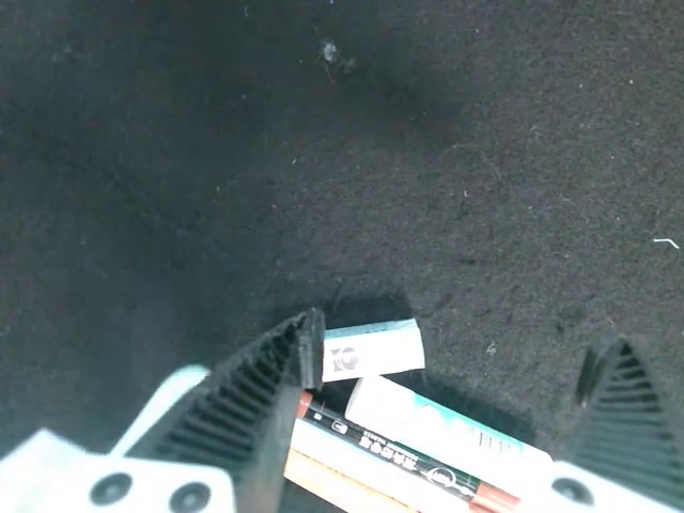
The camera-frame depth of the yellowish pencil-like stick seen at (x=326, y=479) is 19.6cm.
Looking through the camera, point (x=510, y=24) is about 18.7cm away.
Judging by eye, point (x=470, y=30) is 18.7cm from the camera.
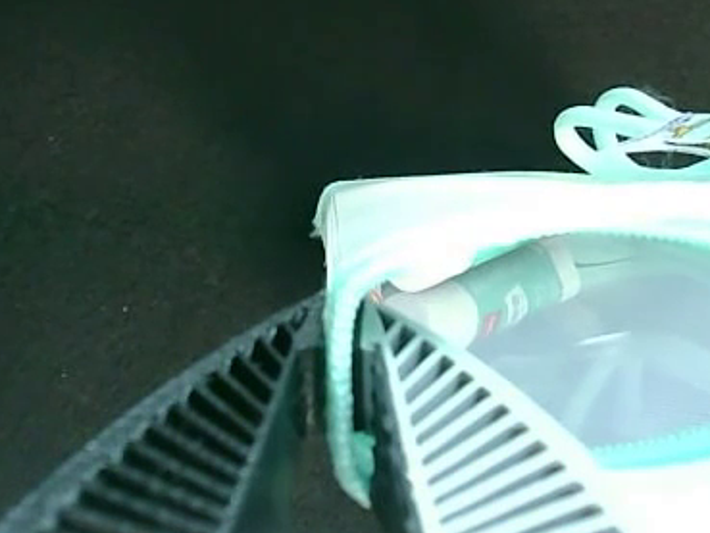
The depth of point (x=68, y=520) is 9.4cm.
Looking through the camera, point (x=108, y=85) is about 29.0cm away.
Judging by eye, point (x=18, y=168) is 28.9cm from the camera.
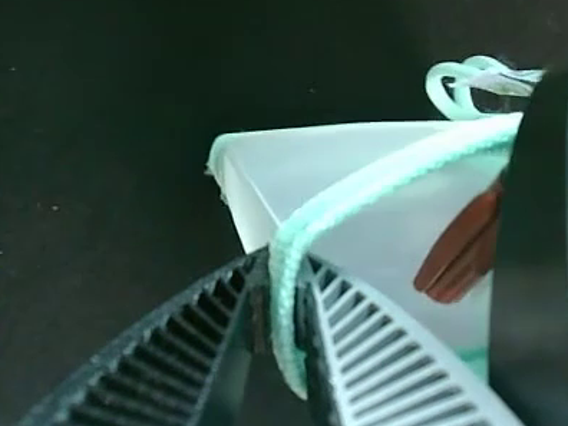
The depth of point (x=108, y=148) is 29.8cm.
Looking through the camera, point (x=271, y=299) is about 13.0cm away.
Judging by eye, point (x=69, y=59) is 29.9cm from the camera.
